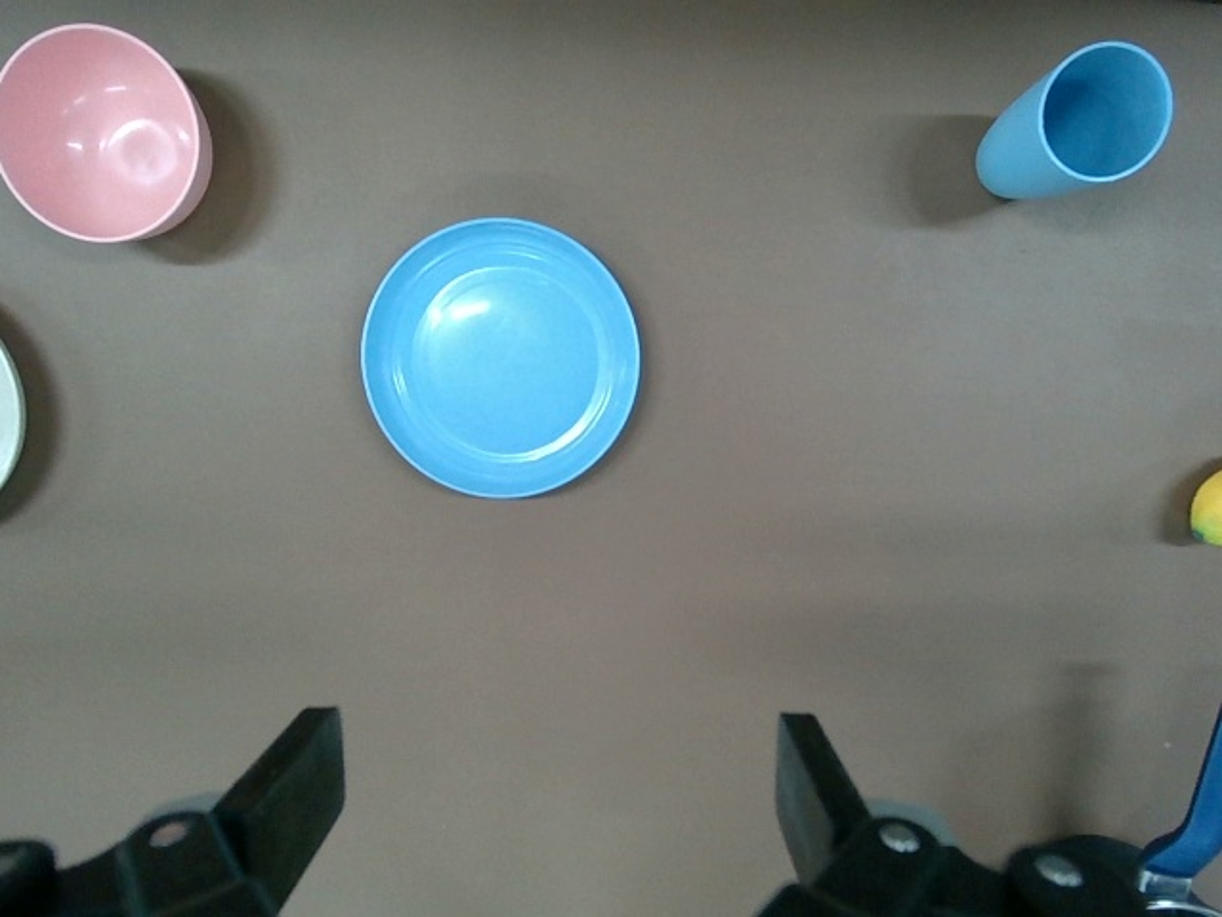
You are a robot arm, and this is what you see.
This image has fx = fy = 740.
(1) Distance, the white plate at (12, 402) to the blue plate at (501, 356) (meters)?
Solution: 0.357
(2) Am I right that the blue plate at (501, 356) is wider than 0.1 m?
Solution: yes
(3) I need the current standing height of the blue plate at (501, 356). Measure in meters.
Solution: 0.021
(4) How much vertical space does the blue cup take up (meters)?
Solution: 0.088
